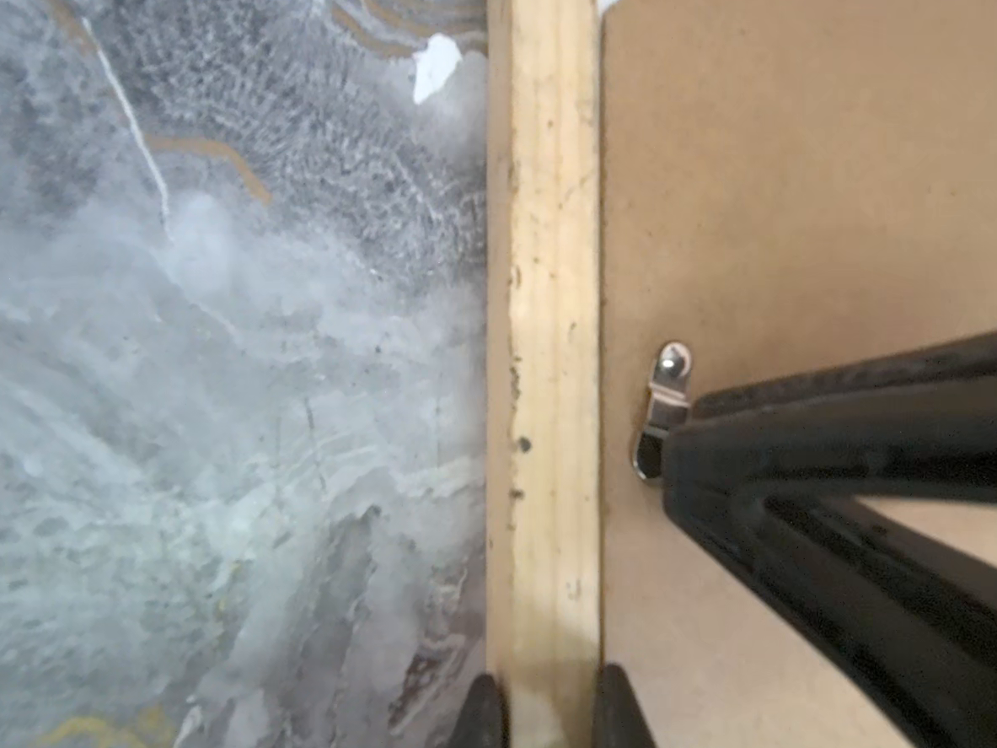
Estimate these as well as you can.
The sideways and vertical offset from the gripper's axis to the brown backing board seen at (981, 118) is 0.101m right and 0.079m up.
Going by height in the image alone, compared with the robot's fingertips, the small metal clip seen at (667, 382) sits higher.
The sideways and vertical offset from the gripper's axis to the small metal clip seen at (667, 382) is 0.024m right and 0.039m up.
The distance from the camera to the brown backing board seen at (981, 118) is 0.130m.
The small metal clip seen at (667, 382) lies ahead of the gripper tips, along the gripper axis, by 0.033m.
